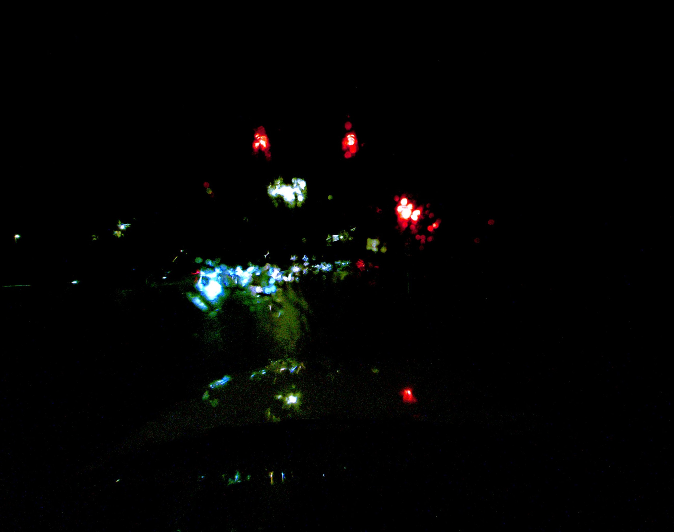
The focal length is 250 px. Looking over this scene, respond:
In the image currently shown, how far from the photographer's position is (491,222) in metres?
5.17

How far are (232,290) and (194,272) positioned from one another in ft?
68.8

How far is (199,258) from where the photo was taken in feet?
105

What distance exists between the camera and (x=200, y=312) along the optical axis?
8277 millimetres

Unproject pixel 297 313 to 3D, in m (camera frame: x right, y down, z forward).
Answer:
(-1.39, 1.52, 7.88)

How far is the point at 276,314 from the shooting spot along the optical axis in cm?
803

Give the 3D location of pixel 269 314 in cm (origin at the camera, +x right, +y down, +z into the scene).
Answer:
(-223, 154, 779)

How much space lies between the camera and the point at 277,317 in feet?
24.8

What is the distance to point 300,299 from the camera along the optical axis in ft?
37.3

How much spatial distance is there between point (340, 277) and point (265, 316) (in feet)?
207

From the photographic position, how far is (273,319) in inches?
282

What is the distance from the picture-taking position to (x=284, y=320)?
284 inches

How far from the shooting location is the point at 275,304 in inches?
390

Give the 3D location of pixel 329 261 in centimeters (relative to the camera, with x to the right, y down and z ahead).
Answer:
(-352, -71, 7083)
